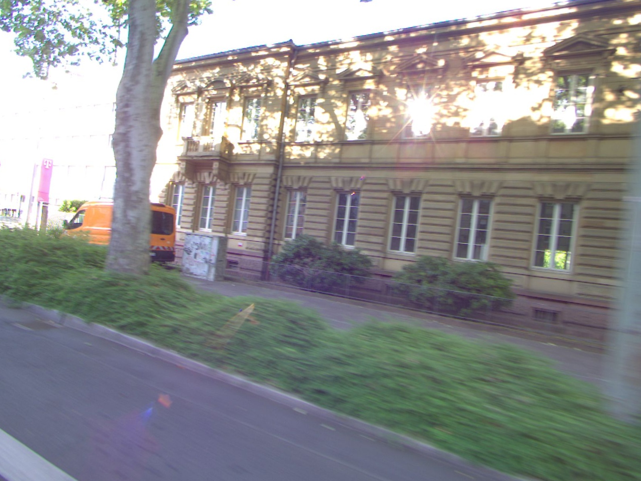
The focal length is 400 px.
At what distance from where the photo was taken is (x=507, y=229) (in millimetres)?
13917

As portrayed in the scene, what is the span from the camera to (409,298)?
1242 centimetres

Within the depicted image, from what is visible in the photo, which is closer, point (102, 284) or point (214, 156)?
point (102, 284)

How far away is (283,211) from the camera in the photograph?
18163 millimetres

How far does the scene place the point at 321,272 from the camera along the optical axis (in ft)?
47.5

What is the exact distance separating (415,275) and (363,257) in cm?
179

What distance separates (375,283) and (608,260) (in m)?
7.39

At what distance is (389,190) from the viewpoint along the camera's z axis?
15902mm

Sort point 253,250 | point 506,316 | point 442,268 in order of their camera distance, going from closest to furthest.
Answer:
point 442,268 < point 506,316 < point 253,250

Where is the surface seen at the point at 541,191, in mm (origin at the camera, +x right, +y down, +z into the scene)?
(7279, -1554, 13568)

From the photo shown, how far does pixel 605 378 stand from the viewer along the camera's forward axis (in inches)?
280

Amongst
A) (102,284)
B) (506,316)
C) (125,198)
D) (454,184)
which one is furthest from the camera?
(454,184)

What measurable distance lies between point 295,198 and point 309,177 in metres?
2.73

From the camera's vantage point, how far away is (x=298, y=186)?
17764 millimetres

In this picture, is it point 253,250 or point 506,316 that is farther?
point 253,250

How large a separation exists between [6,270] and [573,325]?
49.6 feet

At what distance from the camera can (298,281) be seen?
14.8 metres

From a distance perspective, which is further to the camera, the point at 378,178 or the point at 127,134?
the point at 378,178

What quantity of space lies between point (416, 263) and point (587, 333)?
214 inches

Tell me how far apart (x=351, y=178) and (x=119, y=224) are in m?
11.2

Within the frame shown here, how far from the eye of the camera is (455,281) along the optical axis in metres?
11.7

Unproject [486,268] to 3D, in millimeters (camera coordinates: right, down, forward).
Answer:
(4739, 782, 11623)

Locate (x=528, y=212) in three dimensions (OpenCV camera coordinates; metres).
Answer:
(6.93, -0.89, 13.67)
